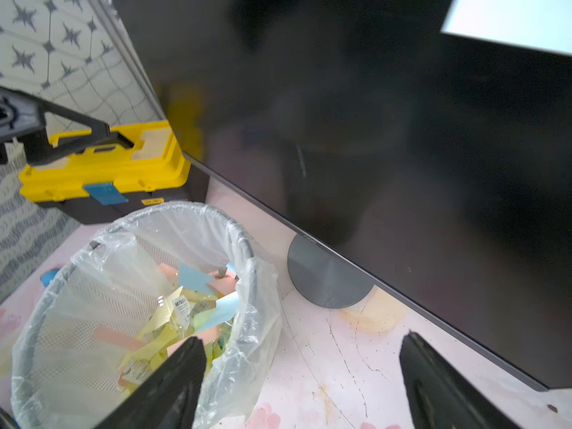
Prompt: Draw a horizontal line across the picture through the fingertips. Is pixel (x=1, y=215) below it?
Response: Nope.

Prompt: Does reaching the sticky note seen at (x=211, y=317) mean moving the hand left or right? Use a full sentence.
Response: Aligning the TCP with the sticky note seen at (x=211, y=317) requires a shift to the left.

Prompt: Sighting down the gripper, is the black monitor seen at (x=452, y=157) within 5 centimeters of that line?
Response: nope

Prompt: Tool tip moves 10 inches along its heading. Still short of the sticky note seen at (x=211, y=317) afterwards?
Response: nope

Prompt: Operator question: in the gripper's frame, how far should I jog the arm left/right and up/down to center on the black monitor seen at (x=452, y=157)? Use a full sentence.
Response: Aligning the claw with the black monitor seen at (x=452, y=157) in gripper coordinates takes 4.0 inches to the right and 1.8 inches up.

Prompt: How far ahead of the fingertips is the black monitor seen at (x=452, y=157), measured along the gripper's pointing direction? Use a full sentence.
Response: Ignoring sideways offset, the black monitor seen at (x=452, y=157) is ahead of the fingertips along the tool axis by 3.9 inches.

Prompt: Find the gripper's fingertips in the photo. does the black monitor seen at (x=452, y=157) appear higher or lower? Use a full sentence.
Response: In the photo, the black monitor seen at (x=452, y=157) appears higher than the gripper's fingertips.

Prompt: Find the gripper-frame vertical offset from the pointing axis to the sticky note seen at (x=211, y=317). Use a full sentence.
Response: In the gripper's frame, the vertical correction needed to align with the sticky note seen at (x=211, y=317) is 7.0 inches down.

